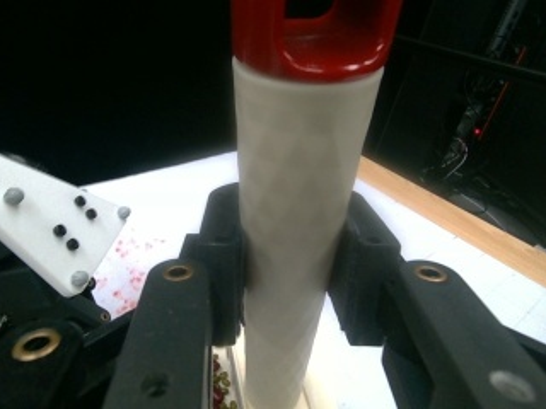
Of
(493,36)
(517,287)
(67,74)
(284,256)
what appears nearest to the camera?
(284,256)

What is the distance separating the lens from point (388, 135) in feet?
4.812

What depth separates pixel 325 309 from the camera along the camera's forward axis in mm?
301

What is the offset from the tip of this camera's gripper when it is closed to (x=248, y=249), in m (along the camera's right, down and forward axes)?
(-0.008, 0.002, -0.024)

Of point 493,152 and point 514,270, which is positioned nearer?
point 514,270

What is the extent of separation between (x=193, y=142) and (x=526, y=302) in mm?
991

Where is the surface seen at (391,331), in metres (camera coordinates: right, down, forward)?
(0.024, 0.026, 0.077)

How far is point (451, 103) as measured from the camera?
1.630 metres

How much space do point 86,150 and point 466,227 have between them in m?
0.887

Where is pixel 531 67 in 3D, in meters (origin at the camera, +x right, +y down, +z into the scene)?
(1.078, -0.575, 1.608)

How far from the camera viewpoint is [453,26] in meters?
1.392

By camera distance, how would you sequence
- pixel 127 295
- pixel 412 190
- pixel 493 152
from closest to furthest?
pixel 127 295, pixel 412 190, pixel 493 152

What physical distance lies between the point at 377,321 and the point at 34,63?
946mm

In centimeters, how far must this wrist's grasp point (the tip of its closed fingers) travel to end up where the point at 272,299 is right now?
2.5

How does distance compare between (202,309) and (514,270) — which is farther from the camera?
(514,270)

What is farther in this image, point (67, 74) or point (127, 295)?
point (67, 74)

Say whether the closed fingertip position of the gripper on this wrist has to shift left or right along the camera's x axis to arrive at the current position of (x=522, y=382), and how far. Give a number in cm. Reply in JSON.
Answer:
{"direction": "right", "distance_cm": 3.1}

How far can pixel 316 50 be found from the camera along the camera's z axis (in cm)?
6.1

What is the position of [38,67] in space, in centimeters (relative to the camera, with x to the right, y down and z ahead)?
(-52.0, -30.5, 78.6)

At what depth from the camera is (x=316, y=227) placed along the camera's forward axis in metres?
0.079

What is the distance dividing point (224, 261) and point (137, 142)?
3.413 feet

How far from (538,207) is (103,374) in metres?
1.864

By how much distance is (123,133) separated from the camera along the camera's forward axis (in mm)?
992

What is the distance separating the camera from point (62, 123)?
0.873 meters

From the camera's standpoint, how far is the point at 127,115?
97.4cm

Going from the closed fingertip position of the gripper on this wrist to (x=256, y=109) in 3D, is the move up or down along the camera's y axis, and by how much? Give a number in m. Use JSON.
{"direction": "up", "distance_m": 0.025}

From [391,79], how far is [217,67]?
0.634 metres
